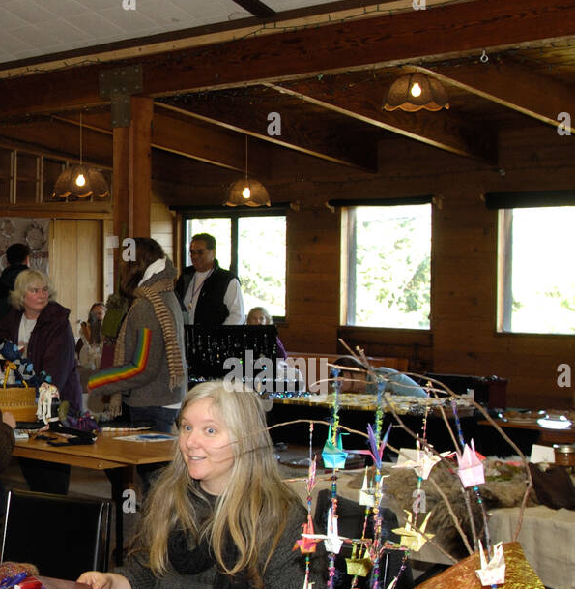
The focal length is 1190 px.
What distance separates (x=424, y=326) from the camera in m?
12.7

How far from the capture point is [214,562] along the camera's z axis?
2.98m

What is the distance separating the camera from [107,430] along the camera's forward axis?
20.2ft

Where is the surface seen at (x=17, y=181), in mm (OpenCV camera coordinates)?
(-2959, -1228, 13279)

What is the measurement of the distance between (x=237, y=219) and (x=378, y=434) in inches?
506

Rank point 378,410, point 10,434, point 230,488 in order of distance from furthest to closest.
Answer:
point 10,434 → point 230,488 → point 378,410

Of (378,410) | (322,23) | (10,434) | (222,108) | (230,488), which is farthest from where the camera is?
(222,108)

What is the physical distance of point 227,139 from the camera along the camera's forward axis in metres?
13.6

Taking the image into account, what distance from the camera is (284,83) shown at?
8.74m

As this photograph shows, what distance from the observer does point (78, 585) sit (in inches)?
120

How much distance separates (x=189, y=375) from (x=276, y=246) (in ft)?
14.3

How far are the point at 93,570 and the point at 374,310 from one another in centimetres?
997

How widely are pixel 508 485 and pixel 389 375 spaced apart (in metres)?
3.43

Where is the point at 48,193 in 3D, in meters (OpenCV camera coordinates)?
(-2.71, -1.13, 13.72)

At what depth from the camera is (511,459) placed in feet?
18.2

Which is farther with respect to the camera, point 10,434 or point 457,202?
point 457,202

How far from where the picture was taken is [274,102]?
1213cm

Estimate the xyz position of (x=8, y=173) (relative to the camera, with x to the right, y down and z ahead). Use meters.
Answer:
(-3.03, -1.30, 13.15)

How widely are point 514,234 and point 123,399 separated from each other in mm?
6661

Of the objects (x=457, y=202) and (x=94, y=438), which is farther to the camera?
(x=457, y=202)

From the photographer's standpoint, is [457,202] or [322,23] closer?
[322,23]

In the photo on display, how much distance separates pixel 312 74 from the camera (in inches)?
288

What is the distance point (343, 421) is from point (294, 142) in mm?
4092
